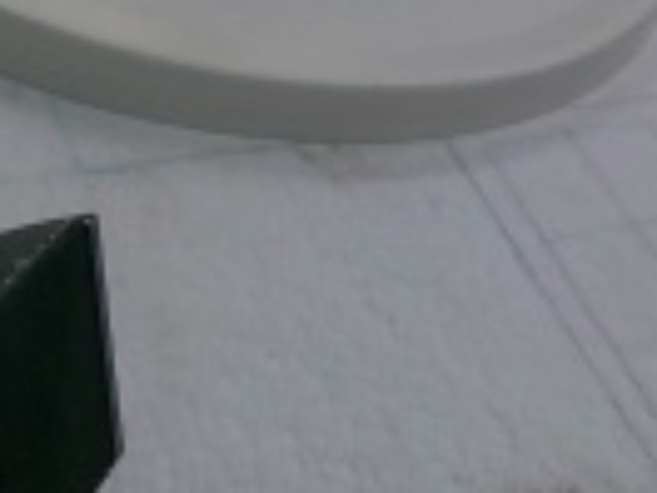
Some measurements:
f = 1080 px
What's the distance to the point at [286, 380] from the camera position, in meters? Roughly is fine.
approximately 0.16 meters
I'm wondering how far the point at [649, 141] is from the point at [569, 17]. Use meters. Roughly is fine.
approximately 0.03 meters
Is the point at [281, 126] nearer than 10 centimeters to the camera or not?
nope
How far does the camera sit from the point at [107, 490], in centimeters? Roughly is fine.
approximately 14 centimeters
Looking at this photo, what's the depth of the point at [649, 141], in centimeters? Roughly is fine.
approximately 21 centimeters
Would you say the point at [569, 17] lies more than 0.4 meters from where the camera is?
nope
